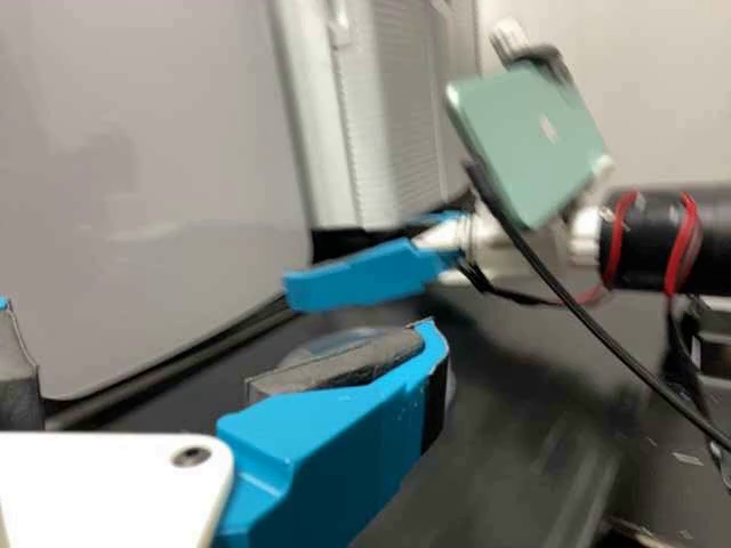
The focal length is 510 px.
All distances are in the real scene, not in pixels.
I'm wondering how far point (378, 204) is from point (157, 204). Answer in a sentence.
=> The Euclidean distance from point (157, 204) to point (378, 204) measures 188 mm.
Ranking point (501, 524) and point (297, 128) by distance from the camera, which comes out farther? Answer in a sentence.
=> Of point (501, 524) and point (297, 128), the camera is farther from point (297, 128).
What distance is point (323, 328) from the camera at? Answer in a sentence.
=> From where the picture was taken, point (323, 328) is about 360 mm away.
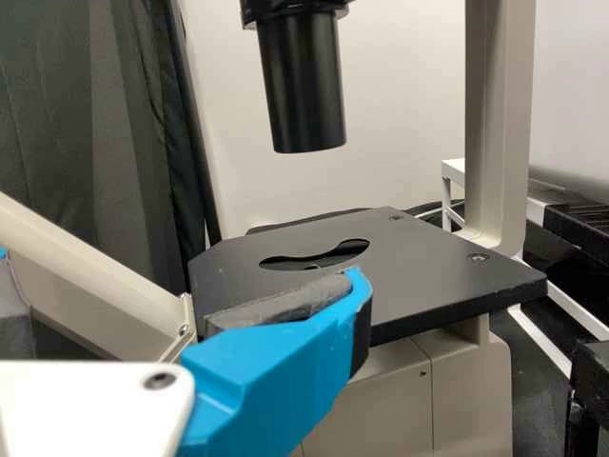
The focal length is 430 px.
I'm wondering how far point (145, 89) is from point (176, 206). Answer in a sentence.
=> The Euclidean distance from point (176, 206) to point (145, 89) measures 229 mm.
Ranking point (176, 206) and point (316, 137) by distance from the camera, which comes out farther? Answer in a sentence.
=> Of point (176, 206) and point (316, 137), the camera is farther from point (176, 206).
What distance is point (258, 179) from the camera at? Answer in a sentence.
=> From where the picture was taken, point (258, 179) is about 906 mm away.
